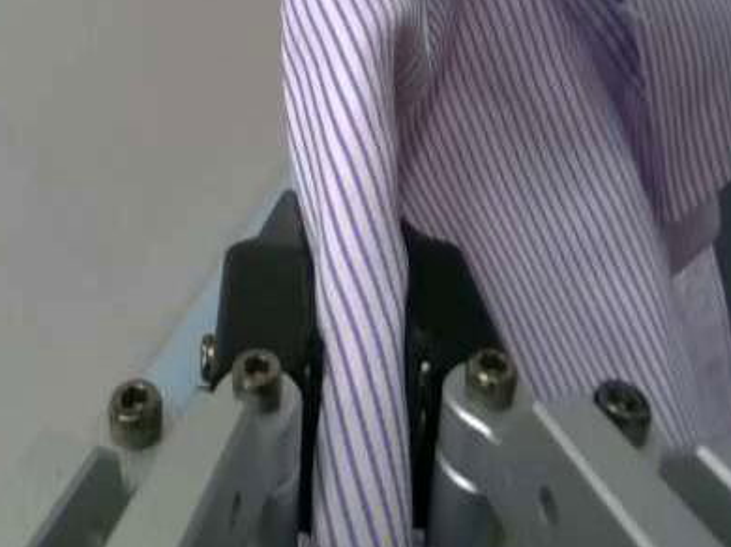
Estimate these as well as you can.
| camera-to-pixel 145,150 distance | 62.1 cm. |
| camera-to-pixel 267,115 distance | 72.9 cm. |
| camera-to-pixel 210,171 distance | 66.9 cm. |
